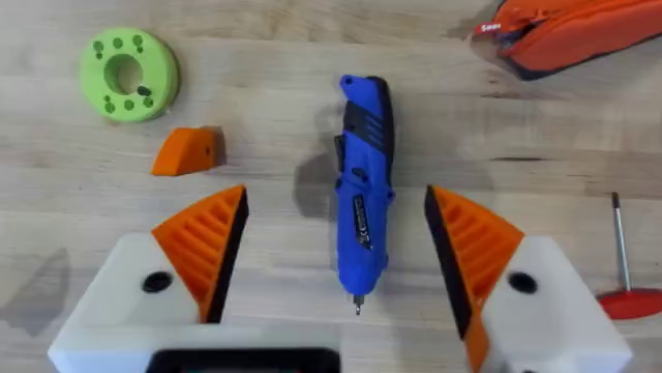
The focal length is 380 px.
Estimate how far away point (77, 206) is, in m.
0.392
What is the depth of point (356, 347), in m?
0.399
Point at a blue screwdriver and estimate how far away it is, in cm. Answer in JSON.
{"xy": [366, 139], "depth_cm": 33.7}
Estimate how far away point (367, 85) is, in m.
0.333
